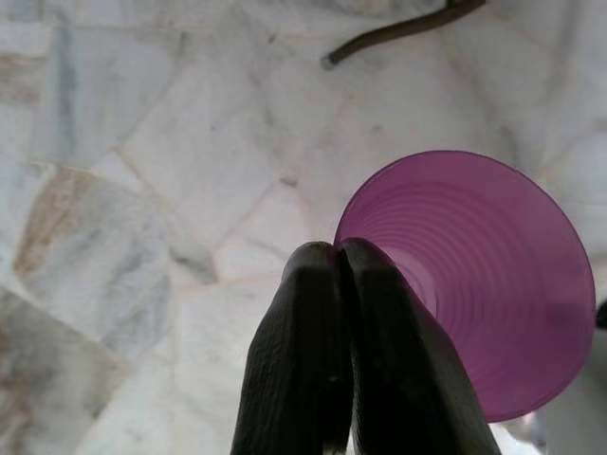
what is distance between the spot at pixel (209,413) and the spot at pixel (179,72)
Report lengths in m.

about 0.685 m

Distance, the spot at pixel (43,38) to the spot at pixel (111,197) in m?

about 0.418 m

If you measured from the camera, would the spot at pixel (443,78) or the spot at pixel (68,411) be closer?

the spot at pixel (443,78)

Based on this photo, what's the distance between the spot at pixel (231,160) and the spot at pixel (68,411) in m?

about 0.639 m

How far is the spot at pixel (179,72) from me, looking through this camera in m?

about 0.800 m

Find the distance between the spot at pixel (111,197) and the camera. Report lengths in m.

about 0.813 m

